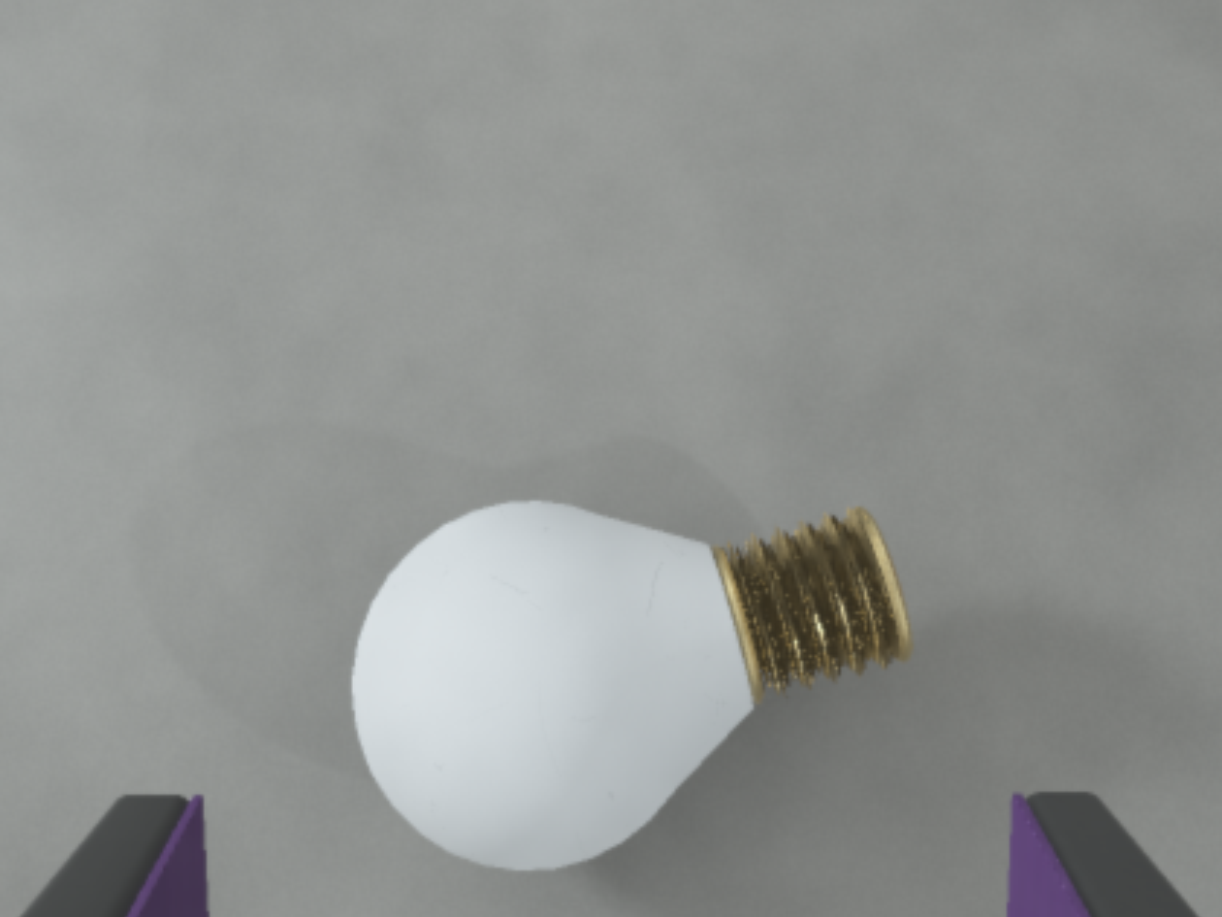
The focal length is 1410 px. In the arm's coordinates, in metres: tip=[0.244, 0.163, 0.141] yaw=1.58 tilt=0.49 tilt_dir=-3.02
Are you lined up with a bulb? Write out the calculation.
Bulb: pixel (594, 668)
Going straight down, the gripper lands at: (661, 805)
Error right in the image ≈ -0.008 m
Error up in the image ≈ 0.020 m
Image right, in the arm's axes = (cos(yaw), sin(yaw)) = (cos(1.58), sin(1.58)) = (-0.009, 1.000)
Image up, in the arm's axes = (-sin(yaw), cos(yaw)) = (-1.000, -0.009)
Move = error right × image right + error up × image up = -0.008 × (-0.009, 1.000) + 0.020 × (-1.000, -0.009) = (-0.020, -0.008) m
Goal = tip + move = (0.244, 0.163) + (-0.020, -0.008) = (0.224, 0.155) m
Length of the move = √((-0.020)² + (-0.008)²) = 0.022 m
Lined up (within 0.02 m)? 0.022 ≥ 0.02, so no
